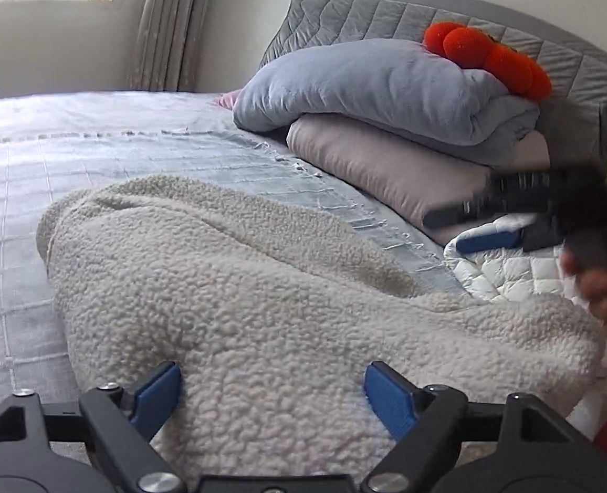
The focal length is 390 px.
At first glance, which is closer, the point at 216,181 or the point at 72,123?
the point at 216,181

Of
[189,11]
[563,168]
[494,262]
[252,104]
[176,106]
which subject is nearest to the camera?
[563,168]

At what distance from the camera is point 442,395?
9.7cm

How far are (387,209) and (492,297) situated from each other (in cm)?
33.0

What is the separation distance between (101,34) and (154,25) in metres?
0.337

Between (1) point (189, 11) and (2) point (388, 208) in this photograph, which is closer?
(2) point (388, 208)

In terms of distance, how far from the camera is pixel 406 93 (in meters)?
0.682

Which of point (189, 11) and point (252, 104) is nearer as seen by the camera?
point (252, 104)

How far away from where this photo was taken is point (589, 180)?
195mm

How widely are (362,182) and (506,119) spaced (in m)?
0.355

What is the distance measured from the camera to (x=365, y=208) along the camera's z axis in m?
0.737

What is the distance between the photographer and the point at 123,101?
120.6cm

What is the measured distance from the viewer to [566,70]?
0.872 metres

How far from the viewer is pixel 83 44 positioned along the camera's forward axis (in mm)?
1846

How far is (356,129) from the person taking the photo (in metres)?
0.820

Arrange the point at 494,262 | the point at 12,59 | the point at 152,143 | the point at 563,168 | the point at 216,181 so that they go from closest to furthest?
the point at 563,168 < the point at 494,262 < the point at 216,181 < the point at 152,143 < the point at 12,59

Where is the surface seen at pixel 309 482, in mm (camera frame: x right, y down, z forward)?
(2, 41, 59)

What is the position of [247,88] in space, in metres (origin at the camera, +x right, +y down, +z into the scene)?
(-0.158, -0.470, 1.079)

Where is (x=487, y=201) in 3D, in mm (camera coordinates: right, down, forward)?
(118, -30, 228)

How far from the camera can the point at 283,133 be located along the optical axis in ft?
3.493

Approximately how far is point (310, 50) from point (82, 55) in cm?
168.5

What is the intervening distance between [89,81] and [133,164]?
1.864 metres

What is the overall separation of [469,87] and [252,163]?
47.2 cm
